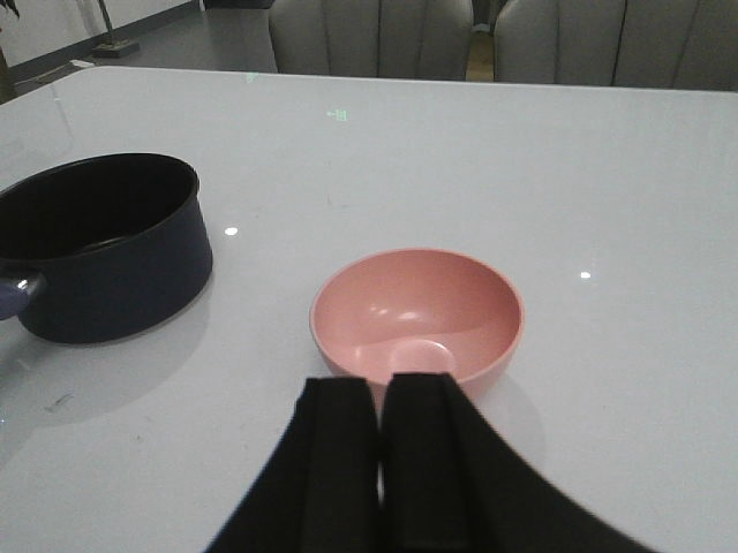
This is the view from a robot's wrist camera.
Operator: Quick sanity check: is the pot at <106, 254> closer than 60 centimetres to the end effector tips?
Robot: yep
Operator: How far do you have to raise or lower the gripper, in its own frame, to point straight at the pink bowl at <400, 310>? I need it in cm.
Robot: 10.7 centimetres down
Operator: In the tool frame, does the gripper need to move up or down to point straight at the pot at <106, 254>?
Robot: down
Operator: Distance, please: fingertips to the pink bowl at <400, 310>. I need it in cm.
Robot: 29.8 centimetres
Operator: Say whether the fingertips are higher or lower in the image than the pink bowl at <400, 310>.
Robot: lower
